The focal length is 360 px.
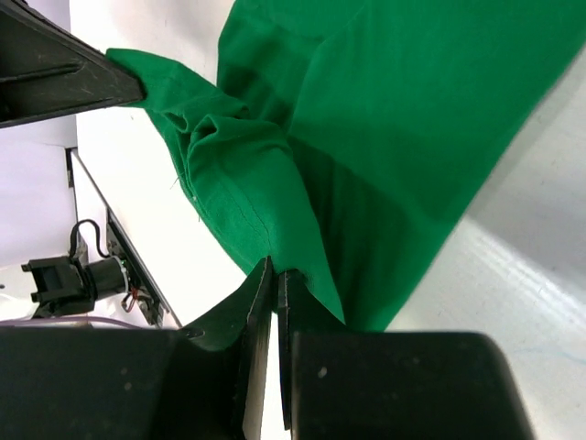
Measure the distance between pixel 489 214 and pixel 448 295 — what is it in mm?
50

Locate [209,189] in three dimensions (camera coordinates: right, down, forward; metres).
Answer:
(-0.042, -0.018, 0.179)

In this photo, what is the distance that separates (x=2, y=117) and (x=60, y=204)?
69.7 centimetres

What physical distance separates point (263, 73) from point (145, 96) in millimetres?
80

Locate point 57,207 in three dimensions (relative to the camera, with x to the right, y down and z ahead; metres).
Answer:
(-0.529, -0.040, 0.796)

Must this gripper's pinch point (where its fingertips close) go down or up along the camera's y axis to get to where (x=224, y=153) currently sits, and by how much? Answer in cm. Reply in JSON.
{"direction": "up", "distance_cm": 5.3}

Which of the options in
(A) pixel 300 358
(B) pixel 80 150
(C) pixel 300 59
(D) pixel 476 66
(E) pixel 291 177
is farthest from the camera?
(B) pixel 80 150

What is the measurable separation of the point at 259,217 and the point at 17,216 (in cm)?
81.5

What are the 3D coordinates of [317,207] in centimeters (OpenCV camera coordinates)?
(1.6, -1.2, 23.5)

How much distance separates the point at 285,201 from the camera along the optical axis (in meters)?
0.166

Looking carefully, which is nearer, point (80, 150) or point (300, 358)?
point (300, 358)

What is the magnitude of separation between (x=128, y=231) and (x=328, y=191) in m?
0.454

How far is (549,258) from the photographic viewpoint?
0.500ft

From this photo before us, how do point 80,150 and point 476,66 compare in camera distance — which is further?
point 80,150

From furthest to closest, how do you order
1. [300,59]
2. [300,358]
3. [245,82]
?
[245,82] > [300,59] > [300,358]

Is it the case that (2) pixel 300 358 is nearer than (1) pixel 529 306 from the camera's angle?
Yes

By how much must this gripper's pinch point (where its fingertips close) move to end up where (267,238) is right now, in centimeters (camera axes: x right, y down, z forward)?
(-0.5, -1.1, 0.5)

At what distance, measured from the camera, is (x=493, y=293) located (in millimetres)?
174

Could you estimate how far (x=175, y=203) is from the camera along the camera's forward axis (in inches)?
16.50

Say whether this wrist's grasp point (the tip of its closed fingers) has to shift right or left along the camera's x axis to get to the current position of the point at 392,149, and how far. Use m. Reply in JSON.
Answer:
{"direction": "right", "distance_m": 0.058}

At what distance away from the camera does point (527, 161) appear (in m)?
0.151

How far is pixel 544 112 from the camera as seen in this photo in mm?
142

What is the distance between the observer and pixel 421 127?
0.173m

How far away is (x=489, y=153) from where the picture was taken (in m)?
0.156

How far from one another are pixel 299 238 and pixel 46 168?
782 millimetres

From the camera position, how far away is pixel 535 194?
15.1 cm

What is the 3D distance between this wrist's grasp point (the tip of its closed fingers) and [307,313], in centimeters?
6.2
